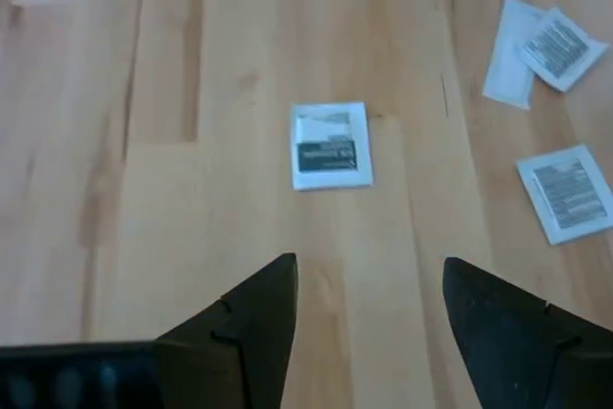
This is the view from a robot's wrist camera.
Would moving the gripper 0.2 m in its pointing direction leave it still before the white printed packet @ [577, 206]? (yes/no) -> no
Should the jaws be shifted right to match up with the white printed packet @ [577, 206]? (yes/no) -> yes
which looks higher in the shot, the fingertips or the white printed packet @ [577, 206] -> the white printed packet @ [577, 206]
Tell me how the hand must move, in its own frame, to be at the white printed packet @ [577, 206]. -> right by 0.139 m; down by 0.023 m; forward by 0.123 m
